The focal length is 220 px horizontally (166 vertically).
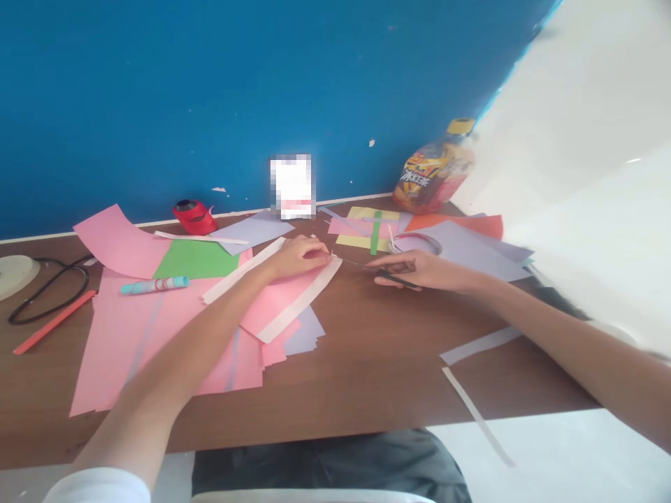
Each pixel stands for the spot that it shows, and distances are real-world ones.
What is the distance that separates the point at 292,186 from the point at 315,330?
35.5cm

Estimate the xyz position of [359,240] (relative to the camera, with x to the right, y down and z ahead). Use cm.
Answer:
(4.3, -3.0, 45.0)

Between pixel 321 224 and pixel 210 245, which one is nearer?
pixel 210 245

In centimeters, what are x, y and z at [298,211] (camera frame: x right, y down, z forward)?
(-7.8, -11.0, 44.8)

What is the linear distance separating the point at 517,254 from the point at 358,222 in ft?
0.858

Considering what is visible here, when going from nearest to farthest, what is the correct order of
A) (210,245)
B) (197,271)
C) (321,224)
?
(197,271) < (210,245) < (321,224)

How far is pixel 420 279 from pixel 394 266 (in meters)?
0.065

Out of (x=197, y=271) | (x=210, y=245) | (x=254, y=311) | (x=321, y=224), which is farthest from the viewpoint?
(x=321, y=224)

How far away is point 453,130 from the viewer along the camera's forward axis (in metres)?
0.378

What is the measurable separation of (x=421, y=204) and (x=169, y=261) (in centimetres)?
51.5

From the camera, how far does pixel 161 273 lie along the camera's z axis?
34.4 centimetres

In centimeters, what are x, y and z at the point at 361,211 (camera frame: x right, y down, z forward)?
(5.4, -11.9, 51.4)

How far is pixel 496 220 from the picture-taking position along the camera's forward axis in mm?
462

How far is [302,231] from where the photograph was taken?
1.513 ft

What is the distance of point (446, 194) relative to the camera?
1.515 ft

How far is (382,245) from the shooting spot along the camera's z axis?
442 millimetres

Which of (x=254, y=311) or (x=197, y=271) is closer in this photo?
(x=254, y=311)

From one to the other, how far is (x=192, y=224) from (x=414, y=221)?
0.448m

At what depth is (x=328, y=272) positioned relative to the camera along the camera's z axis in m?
0.371

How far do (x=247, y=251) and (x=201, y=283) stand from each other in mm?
115

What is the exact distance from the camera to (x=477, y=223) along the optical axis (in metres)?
0.475

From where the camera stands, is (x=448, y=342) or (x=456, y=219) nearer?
(x=448, y=342)

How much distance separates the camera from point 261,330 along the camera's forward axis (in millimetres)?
294
